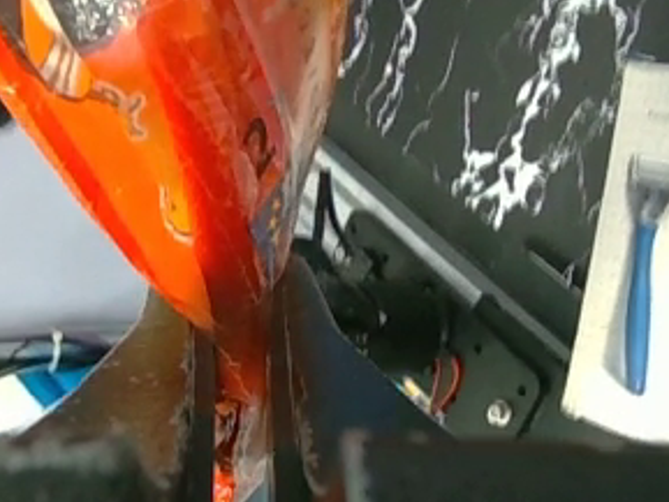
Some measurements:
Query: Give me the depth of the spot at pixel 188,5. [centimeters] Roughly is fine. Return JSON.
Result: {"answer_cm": 8}
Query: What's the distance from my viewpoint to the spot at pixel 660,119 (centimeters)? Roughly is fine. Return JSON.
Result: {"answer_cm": 46}
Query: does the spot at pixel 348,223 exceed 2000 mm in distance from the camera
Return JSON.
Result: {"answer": false}
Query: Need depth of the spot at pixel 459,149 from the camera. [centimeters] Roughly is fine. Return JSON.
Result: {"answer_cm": 61}
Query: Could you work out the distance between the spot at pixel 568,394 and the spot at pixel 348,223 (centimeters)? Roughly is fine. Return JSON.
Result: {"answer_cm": 24}
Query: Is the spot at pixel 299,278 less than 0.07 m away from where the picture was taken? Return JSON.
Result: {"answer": false}
